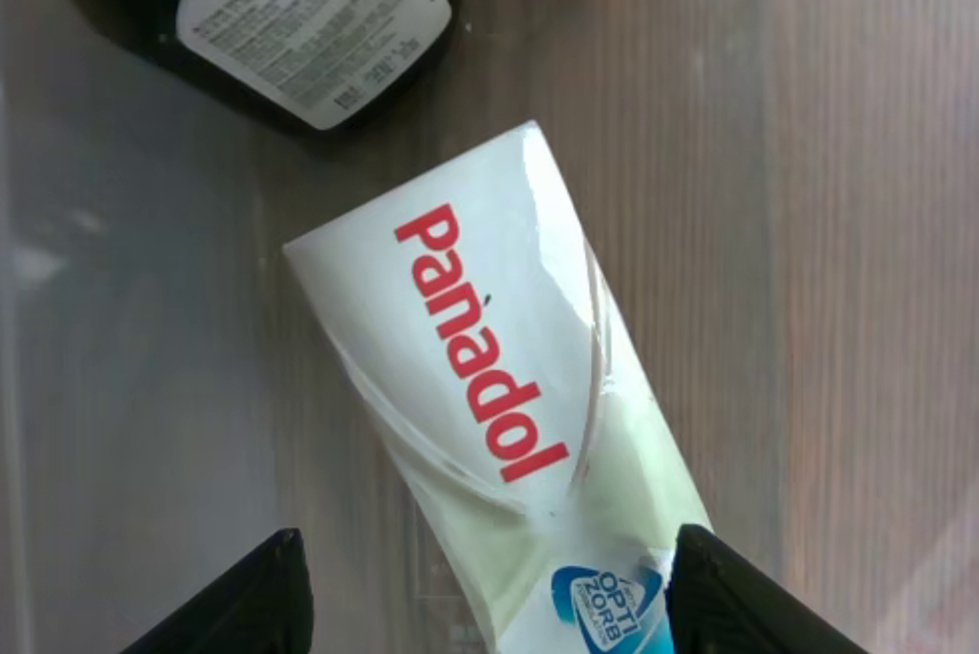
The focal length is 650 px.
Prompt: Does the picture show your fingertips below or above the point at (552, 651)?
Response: The fingertips appear above the point at (552, 651) in the picture.

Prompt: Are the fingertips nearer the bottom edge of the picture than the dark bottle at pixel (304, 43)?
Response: Yes.

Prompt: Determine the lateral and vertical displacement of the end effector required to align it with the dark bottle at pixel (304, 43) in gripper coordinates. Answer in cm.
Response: Go 3.0 cm to the left and 6.8 cm up.

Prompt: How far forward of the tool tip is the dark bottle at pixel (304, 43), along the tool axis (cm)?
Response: I'd say 4.3 cm.

